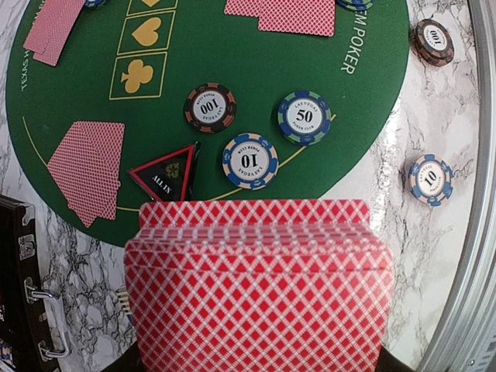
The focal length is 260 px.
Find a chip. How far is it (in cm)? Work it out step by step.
Location: (250, 159)
Edge pixels: (222, 161), (278, 161)
Span in the image = 278 - 222 = 56 px
Physical span ≈ 4.0 cm
Distance from the camera = focal length × physical span / span in the image = 260 × 4.0 / 56 = 18.6 cm
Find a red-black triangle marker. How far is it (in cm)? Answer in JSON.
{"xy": [166, 177], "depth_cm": 19.7}
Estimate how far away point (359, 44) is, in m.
0.183
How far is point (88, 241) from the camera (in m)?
0.224
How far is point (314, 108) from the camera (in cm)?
18.3
